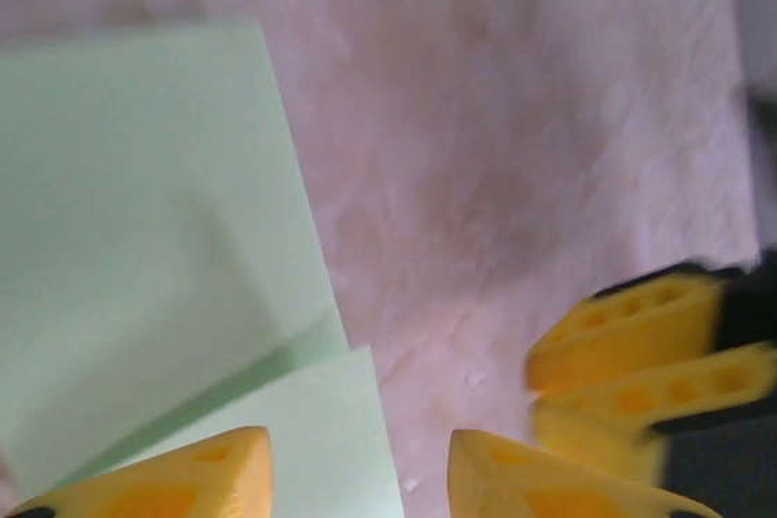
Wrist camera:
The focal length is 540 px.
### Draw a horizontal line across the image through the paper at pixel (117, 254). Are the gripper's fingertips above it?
No.

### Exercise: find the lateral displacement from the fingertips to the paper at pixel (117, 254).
Left: 6.2 cm.

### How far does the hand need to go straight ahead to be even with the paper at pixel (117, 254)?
~5.5 cm.

